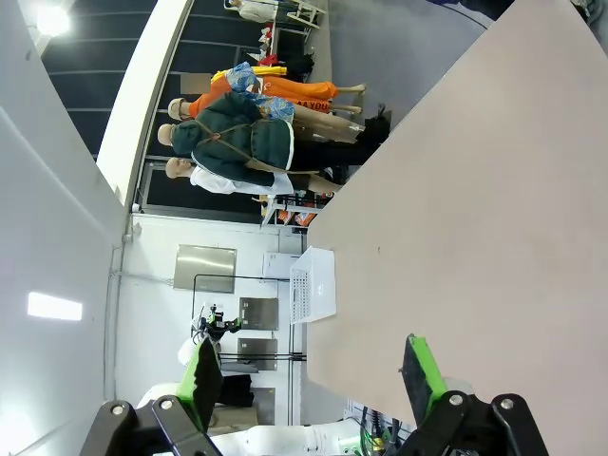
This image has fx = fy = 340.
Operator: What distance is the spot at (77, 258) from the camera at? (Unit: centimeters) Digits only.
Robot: 279.4
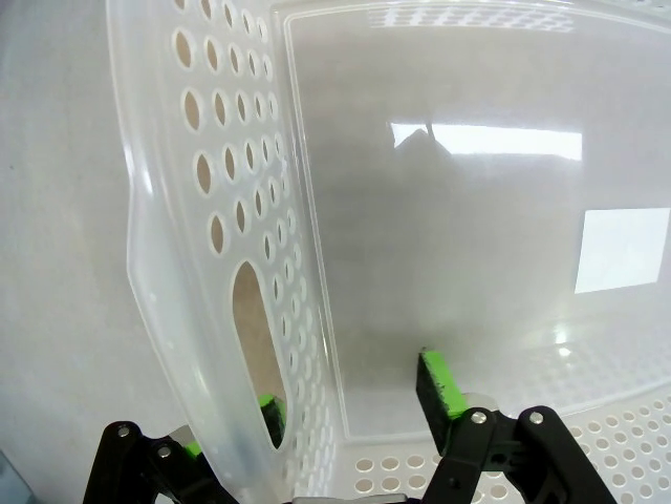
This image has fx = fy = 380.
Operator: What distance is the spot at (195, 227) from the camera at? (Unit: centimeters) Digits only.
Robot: 6.4
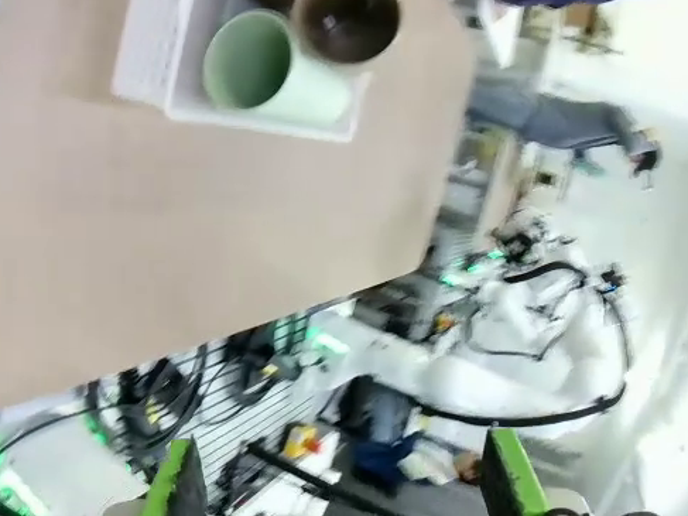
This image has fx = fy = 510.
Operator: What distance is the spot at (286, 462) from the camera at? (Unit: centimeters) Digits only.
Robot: 88.4
